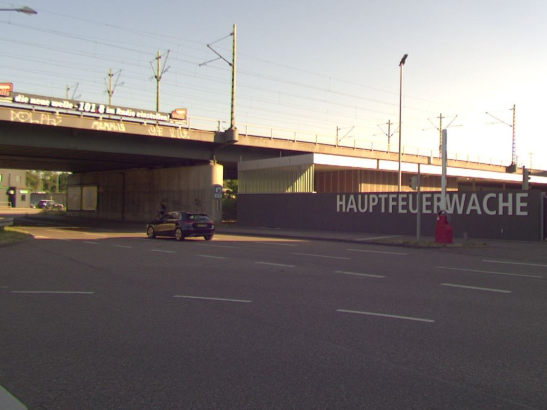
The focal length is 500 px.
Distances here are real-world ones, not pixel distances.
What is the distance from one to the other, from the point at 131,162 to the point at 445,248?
30116 mm

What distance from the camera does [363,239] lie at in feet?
84.6

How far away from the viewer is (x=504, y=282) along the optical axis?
10392 millimetres

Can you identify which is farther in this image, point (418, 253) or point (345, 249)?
point (345, 249)

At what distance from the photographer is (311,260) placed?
627 inches

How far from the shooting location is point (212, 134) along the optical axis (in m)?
39.5

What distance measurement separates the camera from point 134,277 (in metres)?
11.5

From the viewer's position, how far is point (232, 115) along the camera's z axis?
130 ft

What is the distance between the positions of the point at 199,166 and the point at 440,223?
1150 inches

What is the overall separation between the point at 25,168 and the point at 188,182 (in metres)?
19.1

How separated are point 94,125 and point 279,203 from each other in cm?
1295

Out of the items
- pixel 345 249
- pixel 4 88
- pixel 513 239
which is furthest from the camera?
pixel 4 88

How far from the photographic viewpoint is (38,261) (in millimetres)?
15389

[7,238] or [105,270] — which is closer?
[105,270]

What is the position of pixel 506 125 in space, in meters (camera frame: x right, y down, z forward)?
(31.57, -10.45, 63.79)

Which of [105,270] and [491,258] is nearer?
[105,270]

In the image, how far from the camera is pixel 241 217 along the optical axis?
38.4m

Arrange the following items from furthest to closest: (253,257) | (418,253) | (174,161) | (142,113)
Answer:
1. (174,161)
2. (142,113)
3. (418,253)
4. (253,257)

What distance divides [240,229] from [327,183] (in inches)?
318

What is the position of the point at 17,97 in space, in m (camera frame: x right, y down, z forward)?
(-15.03, -6.23, 32.07)

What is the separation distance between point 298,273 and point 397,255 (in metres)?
7.14

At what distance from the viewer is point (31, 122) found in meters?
32.5

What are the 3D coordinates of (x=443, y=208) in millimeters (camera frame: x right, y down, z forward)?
(8905, 173, 25322)
